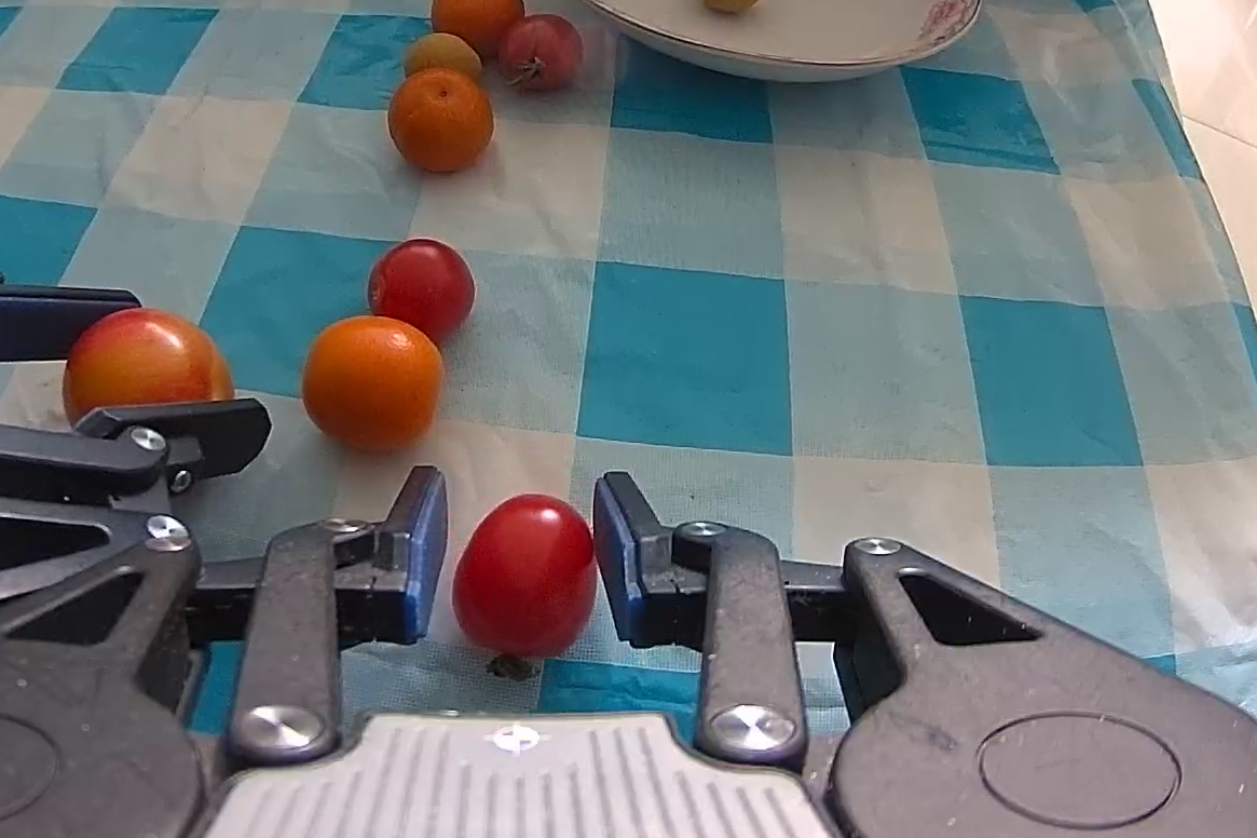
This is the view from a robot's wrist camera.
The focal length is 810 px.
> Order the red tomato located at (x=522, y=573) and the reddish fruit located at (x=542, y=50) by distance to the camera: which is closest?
red tomato
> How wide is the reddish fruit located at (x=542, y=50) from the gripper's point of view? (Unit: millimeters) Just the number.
28
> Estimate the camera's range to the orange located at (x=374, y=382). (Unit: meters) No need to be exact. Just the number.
0.17
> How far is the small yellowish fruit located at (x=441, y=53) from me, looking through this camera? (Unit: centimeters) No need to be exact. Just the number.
25
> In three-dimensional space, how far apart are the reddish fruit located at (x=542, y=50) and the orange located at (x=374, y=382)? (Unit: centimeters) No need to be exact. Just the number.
13
